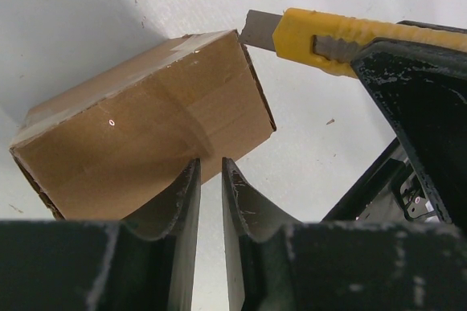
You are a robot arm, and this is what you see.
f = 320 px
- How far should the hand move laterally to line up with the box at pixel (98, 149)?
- Left: 4.6 centimeters
